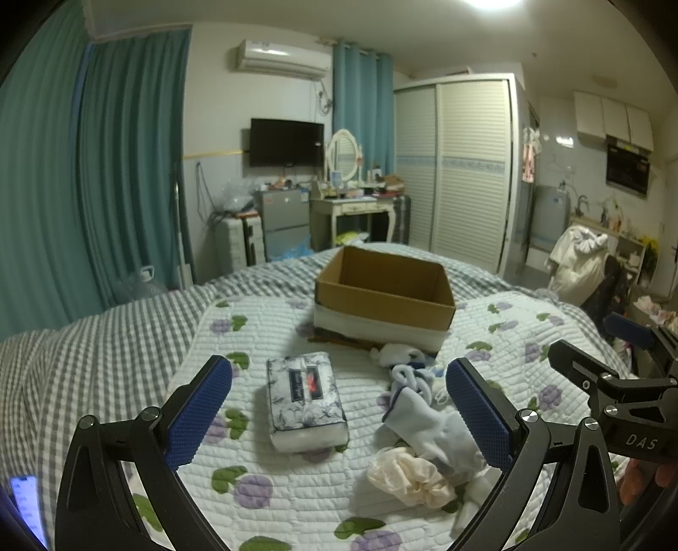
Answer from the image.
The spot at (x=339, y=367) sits 0.39 meters from the camera.
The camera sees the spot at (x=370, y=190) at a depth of 2.41 meters.
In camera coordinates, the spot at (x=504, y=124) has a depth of 1.60 meters.
